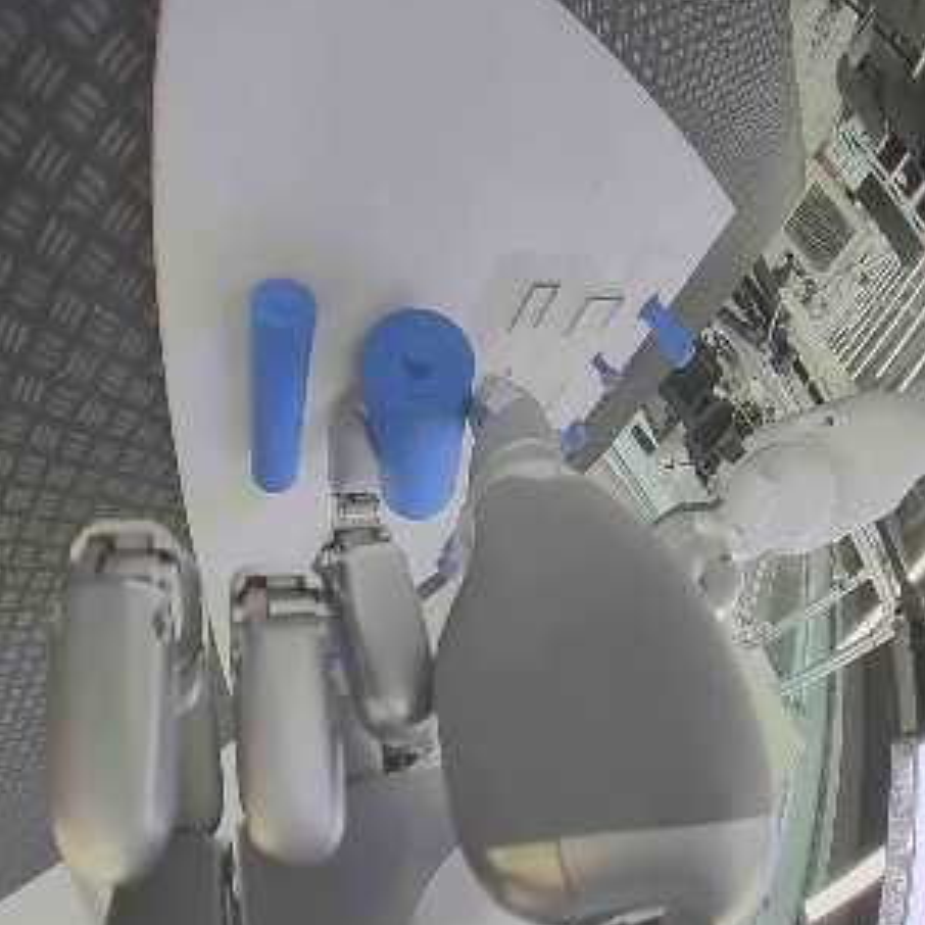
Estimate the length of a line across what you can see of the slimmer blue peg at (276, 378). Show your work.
Actual span ≈ 4.8 cm
Edge pixels: (265, 491), (286, 281)
Span in the image = √((286 − 265)² + (491 − 281)²) = 211 px
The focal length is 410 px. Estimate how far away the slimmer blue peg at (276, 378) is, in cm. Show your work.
Depth = focal length × actual span ÷ span in the image = 410 × 4.8 ÷ 211 = 9.3 cm
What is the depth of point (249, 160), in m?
0.060
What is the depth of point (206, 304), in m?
0.075
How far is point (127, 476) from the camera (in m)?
0.091
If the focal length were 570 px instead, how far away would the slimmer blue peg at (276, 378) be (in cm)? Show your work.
Depth = focal length × actual span ÷ span in the image = 570 × 4.8 ÷ 211 = 13.0 cm
